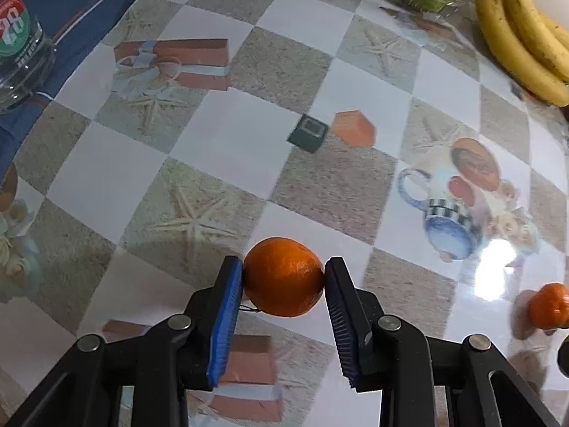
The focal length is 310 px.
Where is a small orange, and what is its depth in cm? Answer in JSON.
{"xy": [283, 276], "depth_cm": 11.2}
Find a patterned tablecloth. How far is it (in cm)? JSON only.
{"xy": [225, 152], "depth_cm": 18.3}
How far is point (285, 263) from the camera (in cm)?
11.4
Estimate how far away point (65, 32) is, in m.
0.210
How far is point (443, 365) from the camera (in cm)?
6.1
